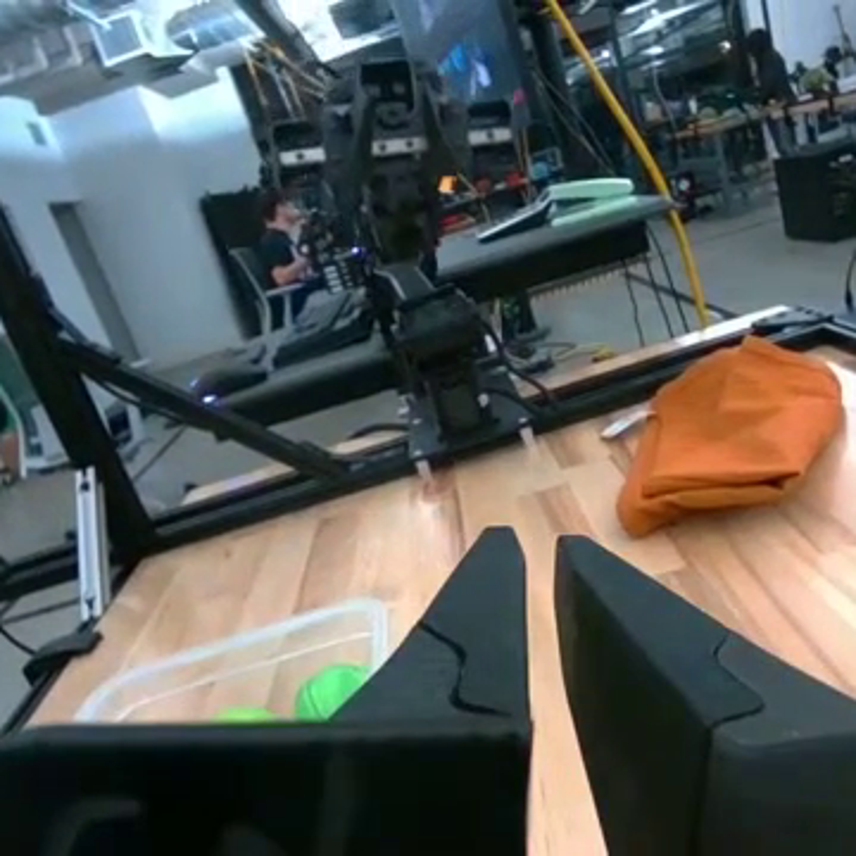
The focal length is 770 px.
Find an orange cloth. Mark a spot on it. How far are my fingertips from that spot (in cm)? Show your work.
Where the fingertips would meet: at (524, 565), depth: about 10.9 cm
Orange cloth: at (745, 419), depth: about 58.6 cm
Ahead = object depth - fingertip depth = 58.6 - 10.9 = 47.7 cm
Right of the fingertips: about 21.5 cm
Down from the fingertips: about -3.0 cm
Distance = sqrt(ahead^2 + right^2 + down^2) = sqrt(47.7^2 + 21.5^2 + (-3.0)^2) = 52.4 cm
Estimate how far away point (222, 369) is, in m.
1.14
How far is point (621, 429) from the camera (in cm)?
70.3
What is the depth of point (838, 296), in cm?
353.0
